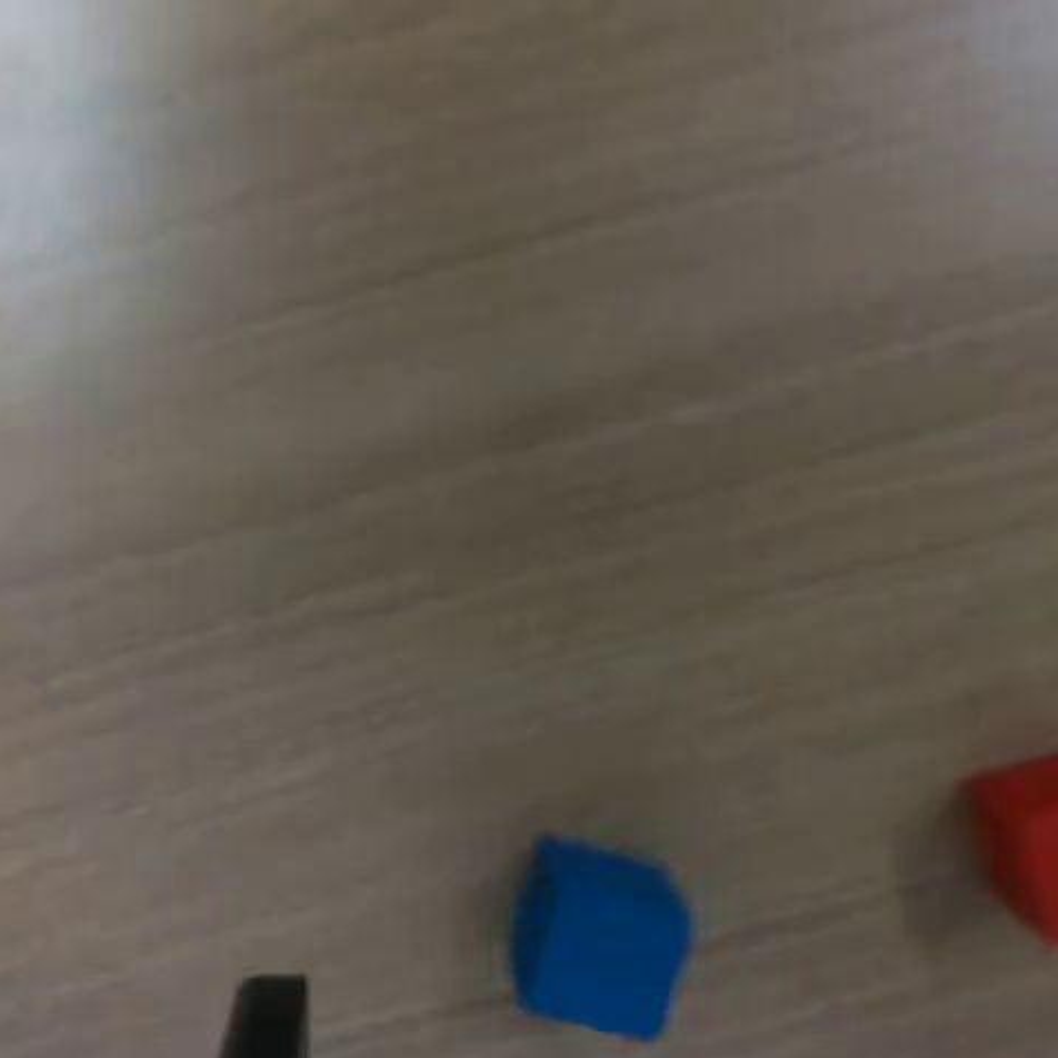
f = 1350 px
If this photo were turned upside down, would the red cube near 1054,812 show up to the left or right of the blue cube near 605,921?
left
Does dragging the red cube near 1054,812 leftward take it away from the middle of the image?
no
